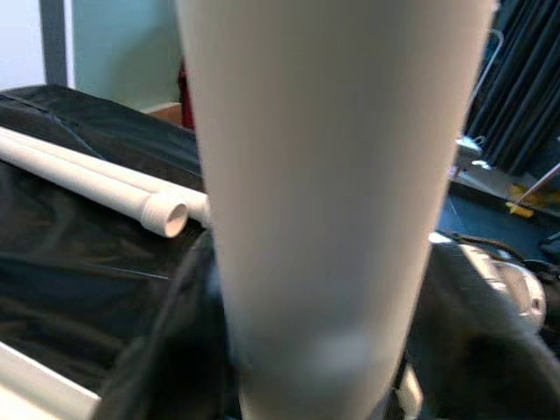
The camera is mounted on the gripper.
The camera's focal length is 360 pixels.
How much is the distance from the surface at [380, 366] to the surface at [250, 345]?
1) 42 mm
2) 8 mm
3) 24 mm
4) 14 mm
3)
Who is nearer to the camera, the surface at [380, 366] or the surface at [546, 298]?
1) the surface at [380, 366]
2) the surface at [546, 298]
1)
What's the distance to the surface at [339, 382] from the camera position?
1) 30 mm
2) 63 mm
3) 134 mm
2)
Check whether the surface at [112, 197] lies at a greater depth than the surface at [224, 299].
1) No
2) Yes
2)
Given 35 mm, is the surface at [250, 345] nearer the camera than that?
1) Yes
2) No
2)
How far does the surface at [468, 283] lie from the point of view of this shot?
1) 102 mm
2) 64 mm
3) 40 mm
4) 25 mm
2)
